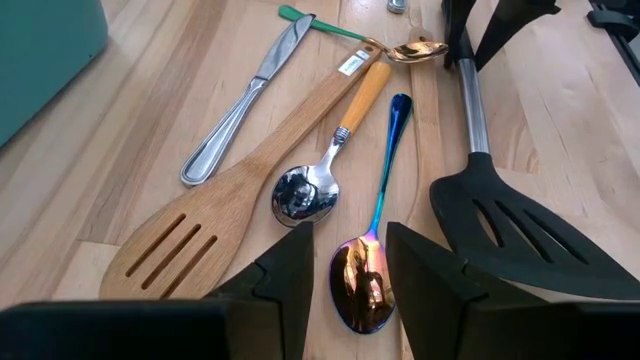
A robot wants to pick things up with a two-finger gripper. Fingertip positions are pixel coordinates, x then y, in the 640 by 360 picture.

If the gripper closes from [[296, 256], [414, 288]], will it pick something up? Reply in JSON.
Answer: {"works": false, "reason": "blocked"}

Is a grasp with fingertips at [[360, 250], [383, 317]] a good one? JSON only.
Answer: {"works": false, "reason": "too_narrow"}

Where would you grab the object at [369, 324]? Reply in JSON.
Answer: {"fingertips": [[311, 272], [394, 274]]}

